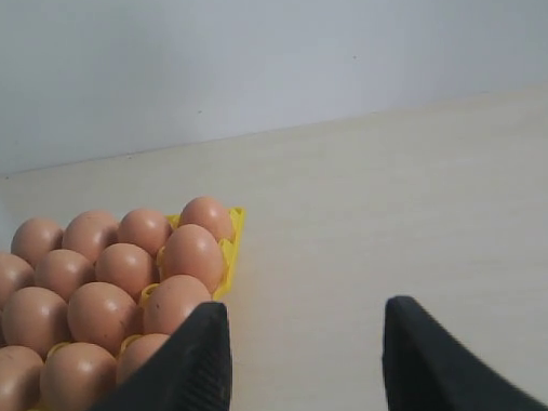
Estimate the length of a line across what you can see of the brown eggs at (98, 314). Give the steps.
Physical size ≈ 4.8 cm
Opposite edges: (68, 303), (139, 329)
Size in pixels = √((139 - 68)² + (329 - 303)²) = 76 px
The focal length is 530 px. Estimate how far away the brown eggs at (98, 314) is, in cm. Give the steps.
Depth = focal length · physical size / size in pixels = 530 · 4.8 / 76 = 33.5 cm
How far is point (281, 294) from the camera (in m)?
0.426
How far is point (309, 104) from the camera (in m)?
0.695
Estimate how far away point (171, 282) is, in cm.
33.4
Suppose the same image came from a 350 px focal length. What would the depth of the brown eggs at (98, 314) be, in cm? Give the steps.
Depth = focal length · physical size / size in pixels = 350 · 4.8 / 76 = 22.1 cm
